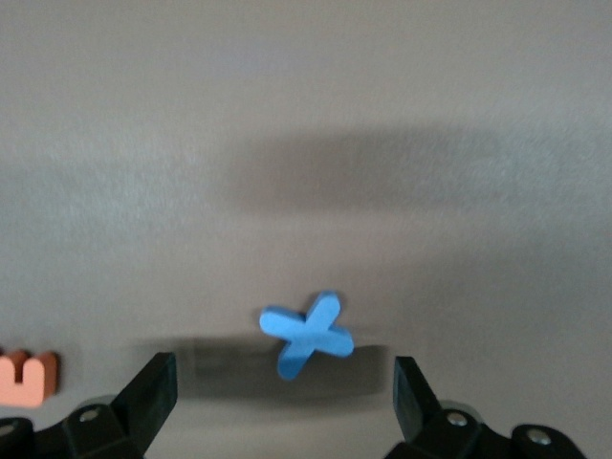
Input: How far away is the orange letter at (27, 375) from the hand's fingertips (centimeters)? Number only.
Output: 10.3
